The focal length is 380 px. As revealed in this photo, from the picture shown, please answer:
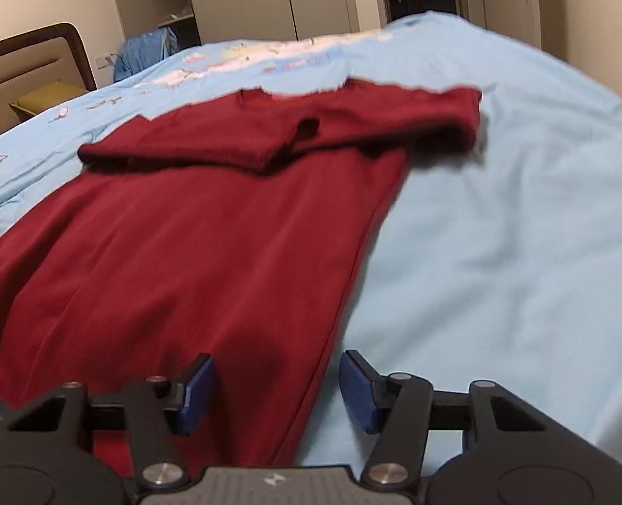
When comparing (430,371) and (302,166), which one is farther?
(302,166)

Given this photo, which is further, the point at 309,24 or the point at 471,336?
the point at 309,24

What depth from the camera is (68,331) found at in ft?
0.586

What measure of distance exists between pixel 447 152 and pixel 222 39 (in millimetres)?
3063

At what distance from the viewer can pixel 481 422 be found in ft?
0.235

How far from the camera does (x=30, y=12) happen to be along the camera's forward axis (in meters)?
1.615

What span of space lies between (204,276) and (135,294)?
0.135 ft

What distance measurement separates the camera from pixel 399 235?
232 mm

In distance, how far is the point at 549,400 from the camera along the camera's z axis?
127 mm

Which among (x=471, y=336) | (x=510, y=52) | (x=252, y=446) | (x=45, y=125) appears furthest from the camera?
(x=45, y=125)

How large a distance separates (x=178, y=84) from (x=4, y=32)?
1.762 m

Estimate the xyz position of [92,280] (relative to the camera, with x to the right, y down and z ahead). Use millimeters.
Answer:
(-135, 16, 212)

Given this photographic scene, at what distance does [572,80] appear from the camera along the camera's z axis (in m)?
0.446

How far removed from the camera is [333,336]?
6.38 inches

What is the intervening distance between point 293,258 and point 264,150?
0.150m

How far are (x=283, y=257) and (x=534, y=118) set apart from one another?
318 millimetres

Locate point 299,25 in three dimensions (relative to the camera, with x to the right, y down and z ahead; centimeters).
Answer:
(-5.5, -176.7, 260.6)

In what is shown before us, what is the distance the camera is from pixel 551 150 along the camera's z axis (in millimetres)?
282

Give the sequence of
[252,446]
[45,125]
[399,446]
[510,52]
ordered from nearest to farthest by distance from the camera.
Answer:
[399,446] < [252,446] < [510,52] < [45,125]

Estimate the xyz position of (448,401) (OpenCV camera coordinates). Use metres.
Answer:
(0.036, 0.037, 0.088)

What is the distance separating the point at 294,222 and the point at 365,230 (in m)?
0.043

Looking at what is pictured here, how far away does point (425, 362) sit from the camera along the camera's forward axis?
0.527 feet

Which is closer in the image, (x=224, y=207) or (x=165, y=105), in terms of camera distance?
(x=224, y=207)
